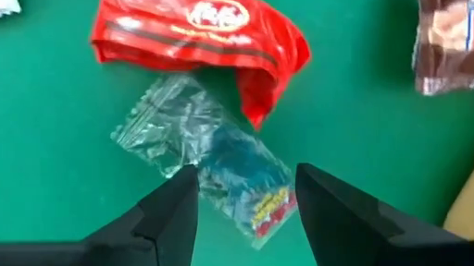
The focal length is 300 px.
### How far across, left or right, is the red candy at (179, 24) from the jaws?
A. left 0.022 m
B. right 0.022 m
A

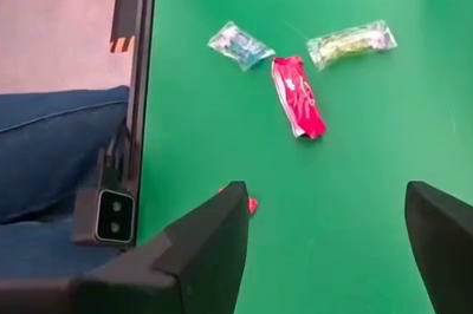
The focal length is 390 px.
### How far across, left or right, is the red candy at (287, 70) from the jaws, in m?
left 0.016 m

